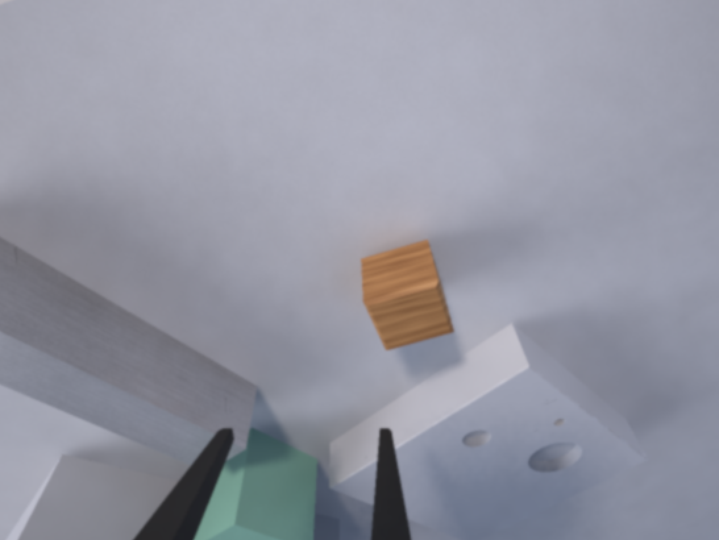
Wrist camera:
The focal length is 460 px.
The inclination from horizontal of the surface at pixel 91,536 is 90°.
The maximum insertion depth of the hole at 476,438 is 0.4 centimeters.
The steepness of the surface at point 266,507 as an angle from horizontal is 90°.
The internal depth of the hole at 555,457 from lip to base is 0.5 centimeters.
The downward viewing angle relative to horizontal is 51°.
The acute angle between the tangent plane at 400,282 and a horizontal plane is 90°.
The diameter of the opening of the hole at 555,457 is 2.1 centimeters.
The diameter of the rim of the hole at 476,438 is 1.0 centimeters.
